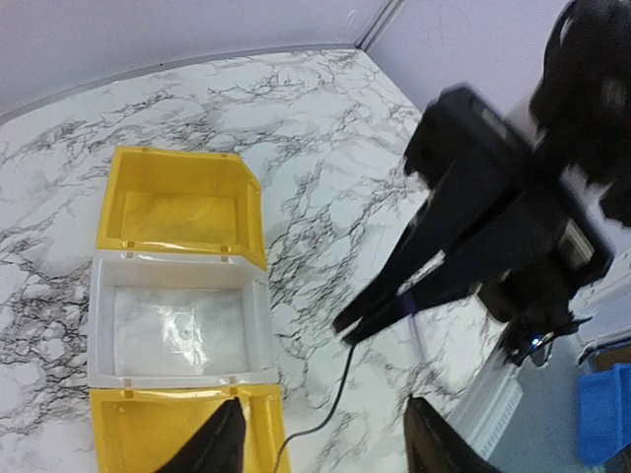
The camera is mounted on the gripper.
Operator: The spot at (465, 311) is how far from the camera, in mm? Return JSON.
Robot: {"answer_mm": 518}
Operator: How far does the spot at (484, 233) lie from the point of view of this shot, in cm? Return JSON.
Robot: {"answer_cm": 10.0}
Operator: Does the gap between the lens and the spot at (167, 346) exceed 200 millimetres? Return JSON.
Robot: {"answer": true}
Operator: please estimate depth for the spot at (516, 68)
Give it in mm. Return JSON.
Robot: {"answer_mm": 562}
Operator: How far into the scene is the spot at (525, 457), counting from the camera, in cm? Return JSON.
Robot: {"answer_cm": 44.6}
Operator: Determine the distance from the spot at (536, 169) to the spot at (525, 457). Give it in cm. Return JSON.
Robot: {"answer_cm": 61.6}
